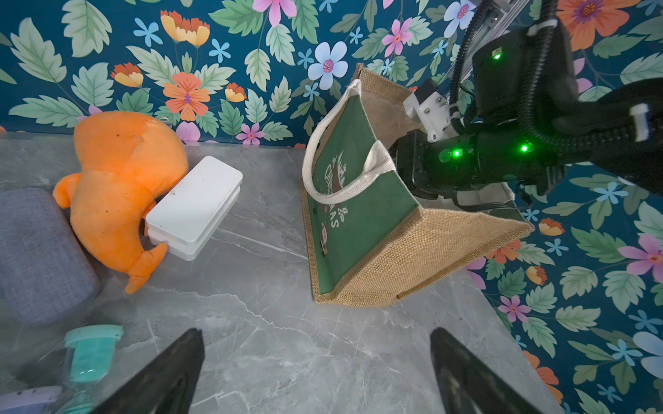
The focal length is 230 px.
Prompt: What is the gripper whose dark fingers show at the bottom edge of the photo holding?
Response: Nothing; its fingers are open and empty

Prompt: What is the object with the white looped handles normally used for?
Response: Carrying things

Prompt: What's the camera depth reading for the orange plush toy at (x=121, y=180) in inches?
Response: 11.0

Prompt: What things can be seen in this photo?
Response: An orange plush toy, a white box, a green and tan bag, a grey cushion-like object, a teal and clear item, and a robot arm are on or over a grey marbled surface, with floral patterns behind.

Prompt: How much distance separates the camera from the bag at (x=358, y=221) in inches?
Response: 10.9

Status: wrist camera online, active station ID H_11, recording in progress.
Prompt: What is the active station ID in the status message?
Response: H_11

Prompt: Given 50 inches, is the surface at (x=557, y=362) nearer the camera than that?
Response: Yes

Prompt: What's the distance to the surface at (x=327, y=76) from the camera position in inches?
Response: 18.3

